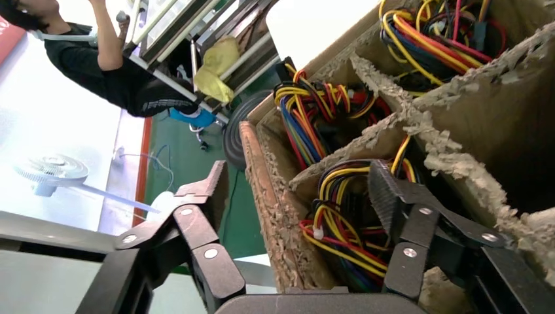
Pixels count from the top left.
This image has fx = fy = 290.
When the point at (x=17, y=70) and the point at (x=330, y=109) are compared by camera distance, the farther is the point at (x=17, y=70).
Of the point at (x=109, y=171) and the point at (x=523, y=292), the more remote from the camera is the point at (x=109, y=171).
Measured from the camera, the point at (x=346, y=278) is 0.176 m away.
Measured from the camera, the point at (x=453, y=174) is 0.143 m away.
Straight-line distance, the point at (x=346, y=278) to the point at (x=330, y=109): 0.123 m.
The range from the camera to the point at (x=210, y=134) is 2.378 m.
